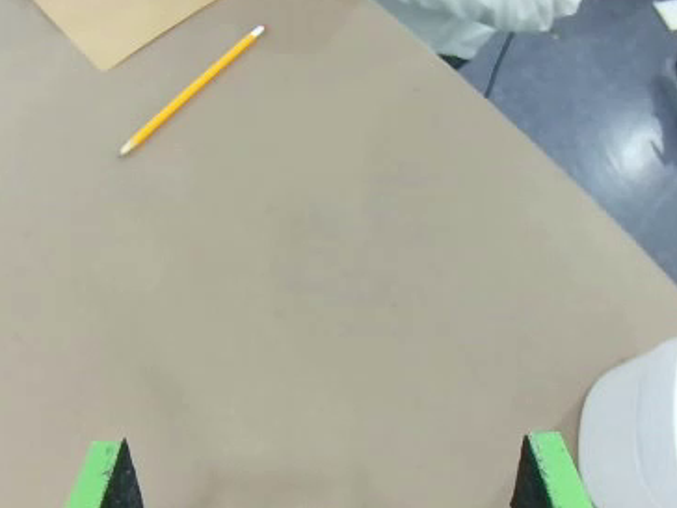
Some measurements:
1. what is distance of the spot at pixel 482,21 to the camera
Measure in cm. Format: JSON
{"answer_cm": 68.1}
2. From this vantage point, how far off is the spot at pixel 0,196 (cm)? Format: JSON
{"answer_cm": 50.7}
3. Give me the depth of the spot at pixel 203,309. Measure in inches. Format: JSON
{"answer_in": 19.5}
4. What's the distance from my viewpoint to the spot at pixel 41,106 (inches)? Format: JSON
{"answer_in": 21.3}
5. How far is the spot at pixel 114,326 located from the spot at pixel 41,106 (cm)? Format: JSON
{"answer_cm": 21.2}
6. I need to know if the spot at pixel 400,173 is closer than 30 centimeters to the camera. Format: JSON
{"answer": false}
